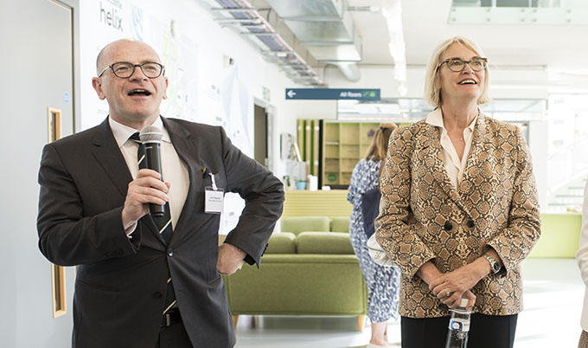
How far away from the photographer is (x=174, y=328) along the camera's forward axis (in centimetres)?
161

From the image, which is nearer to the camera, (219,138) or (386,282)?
(219,138)

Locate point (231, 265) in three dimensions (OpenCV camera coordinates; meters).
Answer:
(-0.19, 0.28, 1.73)

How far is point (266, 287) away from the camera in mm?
5406

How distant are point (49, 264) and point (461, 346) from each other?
8.43 ft

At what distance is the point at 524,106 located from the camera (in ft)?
46.6

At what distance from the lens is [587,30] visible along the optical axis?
10414mm

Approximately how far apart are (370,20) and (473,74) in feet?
26.9

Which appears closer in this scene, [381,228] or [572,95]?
[381,228]

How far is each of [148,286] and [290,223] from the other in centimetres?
703

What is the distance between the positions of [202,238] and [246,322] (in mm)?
4437

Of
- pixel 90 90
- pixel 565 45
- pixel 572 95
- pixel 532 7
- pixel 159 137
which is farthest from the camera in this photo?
pixel 572 95

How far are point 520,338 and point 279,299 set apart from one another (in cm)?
228

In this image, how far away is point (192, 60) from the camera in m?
6.75

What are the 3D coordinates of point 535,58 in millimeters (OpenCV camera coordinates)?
(5519, -2636, 13008)

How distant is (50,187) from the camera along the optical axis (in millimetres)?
1521

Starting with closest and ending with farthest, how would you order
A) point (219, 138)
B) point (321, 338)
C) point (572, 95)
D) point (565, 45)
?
point (219, 138), point (321, 338), point (565, 45), point (572, 95)

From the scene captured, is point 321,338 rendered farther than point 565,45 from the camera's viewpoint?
No

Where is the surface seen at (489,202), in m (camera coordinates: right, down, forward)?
(0.66, 0.09, 1.91)

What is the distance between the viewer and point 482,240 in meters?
1.90

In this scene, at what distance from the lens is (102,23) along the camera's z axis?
447cm

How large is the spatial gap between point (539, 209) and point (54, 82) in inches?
113

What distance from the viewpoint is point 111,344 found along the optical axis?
1540 mm
